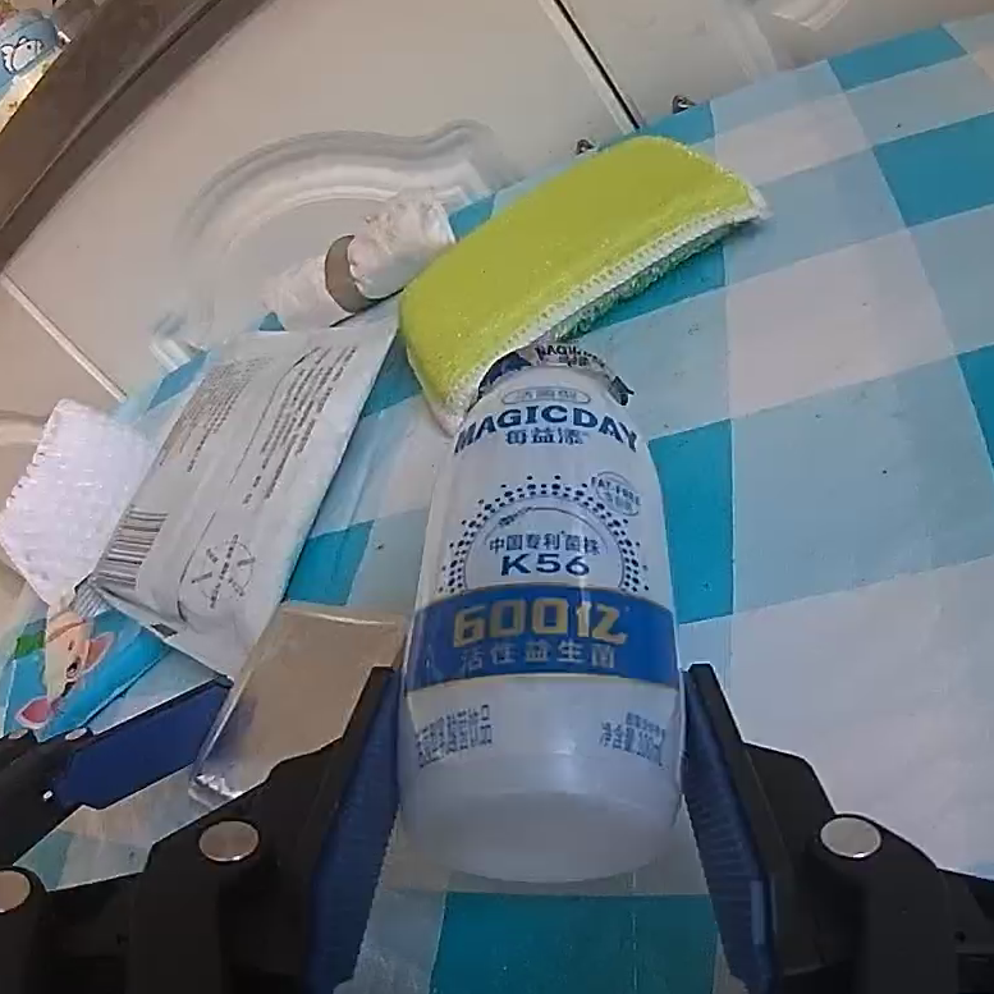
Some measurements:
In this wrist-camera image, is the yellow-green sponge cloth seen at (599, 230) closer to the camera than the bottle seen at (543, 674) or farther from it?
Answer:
farther
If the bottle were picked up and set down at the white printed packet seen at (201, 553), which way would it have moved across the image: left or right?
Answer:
left
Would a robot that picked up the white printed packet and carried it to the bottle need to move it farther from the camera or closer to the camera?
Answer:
closer
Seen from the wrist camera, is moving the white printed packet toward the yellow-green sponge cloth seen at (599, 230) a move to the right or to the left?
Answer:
right
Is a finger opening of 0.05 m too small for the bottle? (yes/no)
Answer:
no
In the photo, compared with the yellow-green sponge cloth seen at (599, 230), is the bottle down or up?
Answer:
down
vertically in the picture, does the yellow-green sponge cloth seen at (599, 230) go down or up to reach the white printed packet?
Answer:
down
